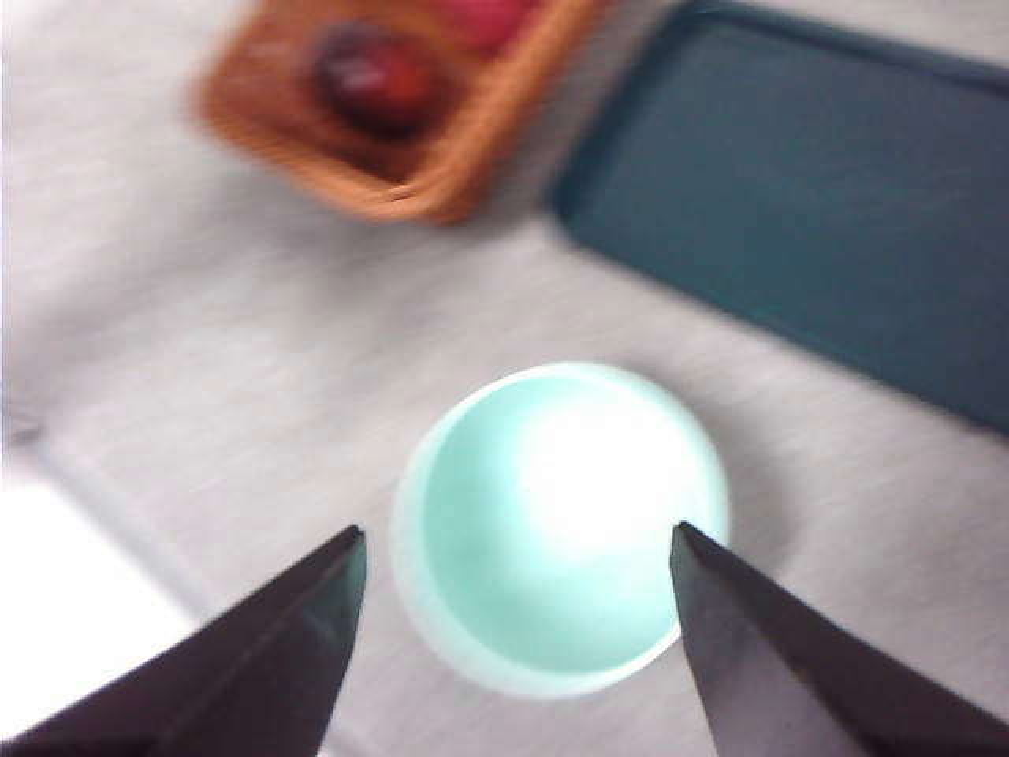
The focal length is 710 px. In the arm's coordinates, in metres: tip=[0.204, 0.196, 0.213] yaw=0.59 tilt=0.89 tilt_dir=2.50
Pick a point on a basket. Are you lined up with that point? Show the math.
Basket: at (418, 183)
Where the gripper would land if lowered straight down: (667, 633)
Error right in the picture ~ -0.092 m
Error up in the picture ~ 0.195 m
Picture right, in the arm's axes = (cos(yaw), sin(yaw)) = (cos(0.59), sin(0.59)) = (0.831, 0.556)
Picture up, in the arm's axes = (-sin(yaw), cos(yaw)) = (-0.556, 0.831)
Move = error right * picture right + error up * picture up = -0.092 * (0.831, 0.556) + 0.195 * (-0.556, 0.831) = (-0.185, 0.111) m
Goal = tip + move = (0.204, 0.196) + (-0.185, 0.111) = (0.019, 0.307) m
Distance to move = sqrt((-0.185)**2 + 0.111**2) = 0.216 m
Lined up (within 0.02 m)? 0.216 >= 0.02, so no
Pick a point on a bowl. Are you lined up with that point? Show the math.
Bowl: at (560, 530)
Where the gripper would land if lowered straight down: (667, 633)
Error right in the picture ~ -0.050 m
Error up in the picture ~ 0.048 m
Picture right, in the arm's axes = (cos(yaw), sin(yaw)) = (cos(0.59), sin(0.59)) = (0.831, 0.556)
Picture up, in the arm's axes = (-sin(yaw), cos(yaw)) = (-0.556, 0.831)
Move = error right * picture right + error up * picture up = -0.050 * (0.831, 0.556) + 0.048 * (-0.556, 0.831) = (-0.068, 0.012) m
Goal = tip + move = (0.204, 0.196) + (-0.068, 0.012) = (0.136, 0.208) m
Distance to move = sqrt((-0.068)**2 + 0.012**2) = 0.069 m
Lined up (within 0.02 m)? 0.069 >= 0.02, so no
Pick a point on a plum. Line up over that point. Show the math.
Plum: at (379, 81)
Where the gripper would land if lowered straight down: (667, 633)
Error right in the picture ~ -0.125 m
Error up in the picture ~ 0.279 m
Picture right, in the arm's axes = (cos(yaw), sin(yaw)) = (cos(0.59), sin(0.59)) = (0.831, 0.556)
Picture up, in the arm's axes = (-sin(yaw), cos(yaw)) = (-0.556, 0.831)
Move = error right * picture right + error up * picture up = -0.125 * (0.831, 0.556) + 0.279 * (-0.556, 0.831) = (-0.259, 0.162) m
Goal = tip + move = (0.204, 0.196) + (-0.259, 0.162) = (-0.055, 0.358) m
Distance to move = sqrt((-0.259)**2 + 0.162**2) = 0.305 m
Lined up already (within 0.02 m)? 0.305 >= 0.02, so no
